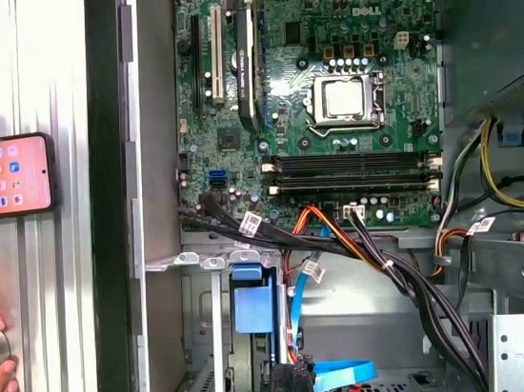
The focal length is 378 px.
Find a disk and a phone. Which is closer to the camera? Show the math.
Disk: pixel (254, 307), depth ≈ 21.7 cm
Phone: pixel (5, 175), depth ≈ 37.5 cm
Comparison: 21.7 < 37.5
Closer: disk
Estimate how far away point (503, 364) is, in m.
0.20
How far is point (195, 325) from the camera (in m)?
0.38
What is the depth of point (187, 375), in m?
0.36
